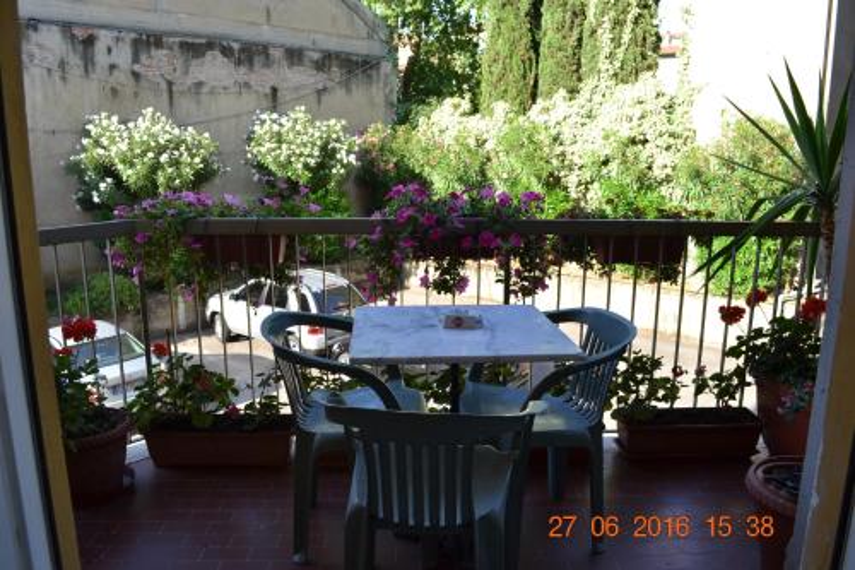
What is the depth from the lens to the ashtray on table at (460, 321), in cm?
234.4
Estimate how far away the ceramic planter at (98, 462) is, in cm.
256.6
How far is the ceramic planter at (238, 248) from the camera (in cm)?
295.7
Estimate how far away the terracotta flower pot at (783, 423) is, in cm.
280.5
